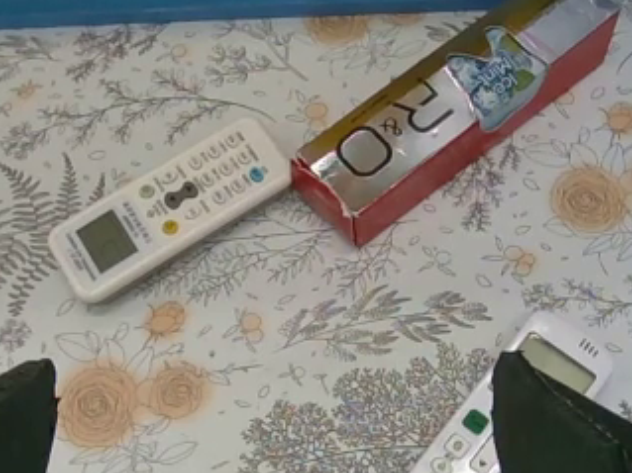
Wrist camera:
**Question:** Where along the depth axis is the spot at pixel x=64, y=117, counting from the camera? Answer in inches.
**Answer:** 18.0 in.

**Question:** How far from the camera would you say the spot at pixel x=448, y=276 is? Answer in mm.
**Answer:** 410 mm.

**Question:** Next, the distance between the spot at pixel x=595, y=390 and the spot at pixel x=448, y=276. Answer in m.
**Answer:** 0.092 m.

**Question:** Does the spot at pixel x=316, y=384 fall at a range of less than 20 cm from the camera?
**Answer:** No.

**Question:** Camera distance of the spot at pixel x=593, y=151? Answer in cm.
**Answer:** 43.5 cm.

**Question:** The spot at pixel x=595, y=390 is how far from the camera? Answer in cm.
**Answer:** 36.4 cm.

